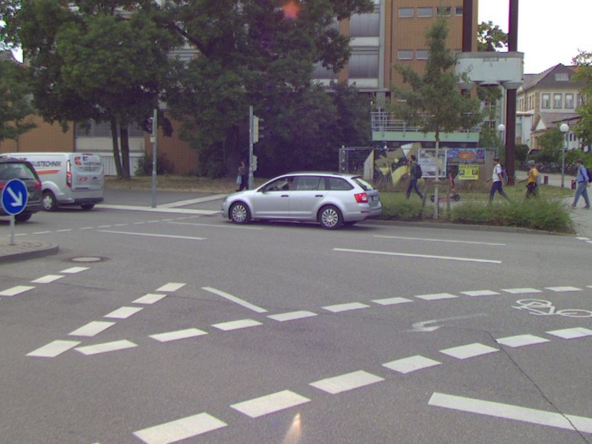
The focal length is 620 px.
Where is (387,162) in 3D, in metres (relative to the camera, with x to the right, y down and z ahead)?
(4.19, -2.67, 28.76)

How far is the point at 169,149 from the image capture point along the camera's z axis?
44.9 m

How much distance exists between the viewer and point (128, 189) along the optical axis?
2963 centimetres

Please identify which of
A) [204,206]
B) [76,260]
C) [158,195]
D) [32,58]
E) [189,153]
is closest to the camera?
[76,260]

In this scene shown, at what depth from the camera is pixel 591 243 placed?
561 inches

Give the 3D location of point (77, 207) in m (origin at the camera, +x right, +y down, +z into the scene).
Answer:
(-7.87, -0.52, 22.08)

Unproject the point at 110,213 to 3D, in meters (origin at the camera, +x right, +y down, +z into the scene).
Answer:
(-5.87, -0.27, 19.40)

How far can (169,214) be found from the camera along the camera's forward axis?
19.3 m

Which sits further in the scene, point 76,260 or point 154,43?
point 154,43

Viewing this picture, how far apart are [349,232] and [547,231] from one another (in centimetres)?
538

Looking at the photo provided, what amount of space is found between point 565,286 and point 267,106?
2262 centimetres

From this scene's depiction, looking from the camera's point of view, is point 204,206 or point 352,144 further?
point 352,144

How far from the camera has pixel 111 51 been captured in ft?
86.6

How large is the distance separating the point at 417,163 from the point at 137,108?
13.4 m

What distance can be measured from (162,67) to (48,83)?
9893 mm

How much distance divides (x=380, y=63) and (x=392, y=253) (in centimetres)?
4620

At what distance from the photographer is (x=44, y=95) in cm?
3255

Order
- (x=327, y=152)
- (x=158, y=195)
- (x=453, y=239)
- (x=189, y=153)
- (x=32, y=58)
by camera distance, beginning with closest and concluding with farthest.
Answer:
1. (x=453, y=239)
2. (x=158, y=195)
3. (x=32, y=58)
4. (x=327, y=152)
5. (x=189, y=153)

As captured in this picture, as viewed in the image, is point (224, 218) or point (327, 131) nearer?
point (224, 218)

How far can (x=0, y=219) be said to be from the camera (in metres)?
16.2

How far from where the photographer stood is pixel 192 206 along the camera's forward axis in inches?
872

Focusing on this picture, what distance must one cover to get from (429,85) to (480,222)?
153 inches

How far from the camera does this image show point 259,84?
29.8 meters
